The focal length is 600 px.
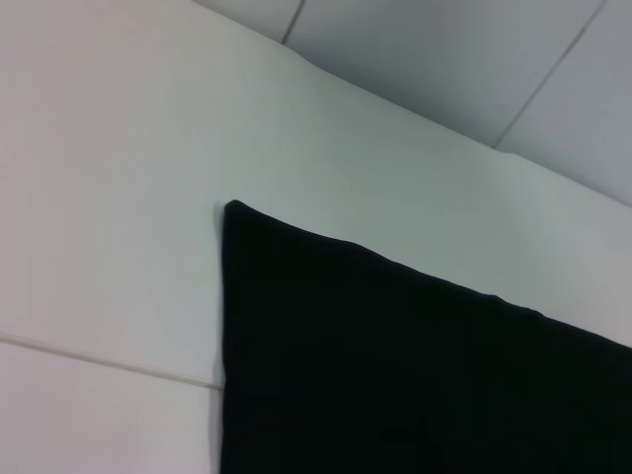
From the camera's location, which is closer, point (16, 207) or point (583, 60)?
point (16, 207)

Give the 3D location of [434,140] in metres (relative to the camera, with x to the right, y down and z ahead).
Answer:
(0.159, -0.126, 0.762)

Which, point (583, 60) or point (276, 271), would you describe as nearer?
point (276, 271)

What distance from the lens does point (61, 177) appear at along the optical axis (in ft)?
1.213

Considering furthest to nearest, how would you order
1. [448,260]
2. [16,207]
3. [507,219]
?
[507,219] > [448,260] > [16,207]

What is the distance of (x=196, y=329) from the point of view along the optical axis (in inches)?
12.84

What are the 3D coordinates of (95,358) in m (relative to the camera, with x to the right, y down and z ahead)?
(-0.100, 0.055, 0.283)

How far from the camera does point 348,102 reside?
0.717 m

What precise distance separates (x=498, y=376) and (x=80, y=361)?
11.25 inches

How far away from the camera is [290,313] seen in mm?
370

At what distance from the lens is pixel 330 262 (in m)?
0.435

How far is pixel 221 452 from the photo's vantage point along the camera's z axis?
276 millimetres

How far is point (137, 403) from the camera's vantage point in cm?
27.5

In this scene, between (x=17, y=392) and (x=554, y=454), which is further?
(x=554, y=454)

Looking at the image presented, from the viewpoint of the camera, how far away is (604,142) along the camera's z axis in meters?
0.880

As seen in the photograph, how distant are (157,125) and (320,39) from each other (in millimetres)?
346

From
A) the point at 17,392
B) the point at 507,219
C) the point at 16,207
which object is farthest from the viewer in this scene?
the point at 507,219

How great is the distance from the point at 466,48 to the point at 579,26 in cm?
14.4

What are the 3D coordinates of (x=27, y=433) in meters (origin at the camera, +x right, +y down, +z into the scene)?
(-0.112, 0.077, 0.241)

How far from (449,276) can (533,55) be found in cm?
42.5

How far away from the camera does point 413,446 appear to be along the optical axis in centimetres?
33.7

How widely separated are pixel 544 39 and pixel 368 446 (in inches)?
25.38

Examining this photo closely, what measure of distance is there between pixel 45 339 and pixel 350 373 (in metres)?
0.168
